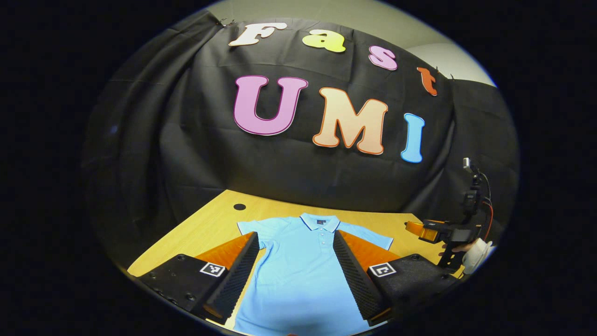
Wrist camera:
Q1. distance from camera to the surface at (352, 203)? Reply in plain English.
A1. The surface at (352, 203) is at a depth of 26.1 inches.

Q2. Is the shirt at pixel (298, 270) out past 8 inches from the camera?
A2. Yep

